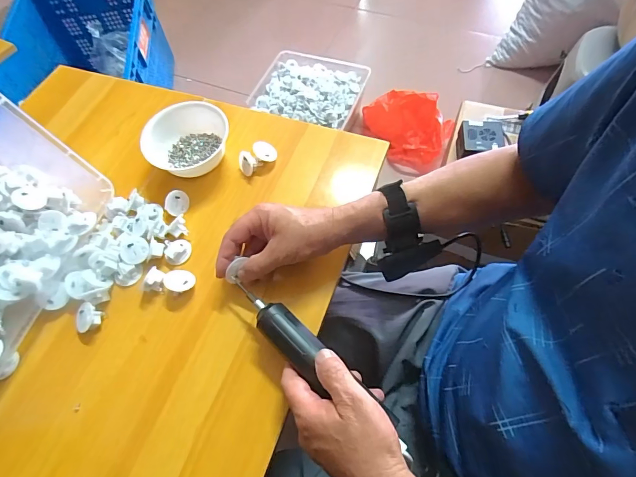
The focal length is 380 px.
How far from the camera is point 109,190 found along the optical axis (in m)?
0.48

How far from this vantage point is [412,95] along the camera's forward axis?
105.5 cm

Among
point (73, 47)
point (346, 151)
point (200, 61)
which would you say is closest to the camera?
point (346, 151)

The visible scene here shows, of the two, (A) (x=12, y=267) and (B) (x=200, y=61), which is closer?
(A) (x=12, y=267)

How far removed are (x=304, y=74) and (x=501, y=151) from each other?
862mm

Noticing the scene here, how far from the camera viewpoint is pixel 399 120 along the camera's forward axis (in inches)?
42.56

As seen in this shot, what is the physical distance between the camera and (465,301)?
44.7cm

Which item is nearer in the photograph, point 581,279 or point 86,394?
point 581,279

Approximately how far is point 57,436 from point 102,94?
49.5cm

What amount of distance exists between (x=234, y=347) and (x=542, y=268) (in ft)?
1.01

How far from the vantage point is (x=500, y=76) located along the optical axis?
124.9 centimetres

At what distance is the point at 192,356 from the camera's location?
1.354 ft

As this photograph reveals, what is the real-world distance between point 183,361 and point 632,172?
0.42 meters

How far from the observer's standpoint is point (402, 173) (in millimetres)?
1100

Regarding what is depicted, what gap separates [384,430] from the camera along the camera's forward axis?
284mm

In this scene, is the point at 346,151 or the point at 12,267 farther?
the point at 346,151

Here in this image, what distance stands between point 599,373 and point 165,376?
38.4 centimetres

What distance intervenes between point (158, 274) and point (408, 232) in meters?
0.29

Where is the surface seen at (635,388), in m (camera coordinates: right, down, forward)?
(0.177, 0.084, 0.210)

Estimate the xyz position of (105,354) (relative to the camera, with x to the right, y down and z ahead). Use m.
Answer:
(-0.233, 0.128, 0.414)

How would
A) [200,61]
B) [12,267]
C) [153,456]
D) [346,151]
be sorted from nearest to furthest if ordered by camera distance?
1. [153,456]
2. [12,267]
3. [346,151]
4. [200,61]

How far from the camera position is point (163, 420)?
15.16 inches

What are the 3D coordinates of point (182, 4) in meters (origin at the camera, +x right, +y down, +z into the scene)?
(-0.552, -0.955, 1.538)
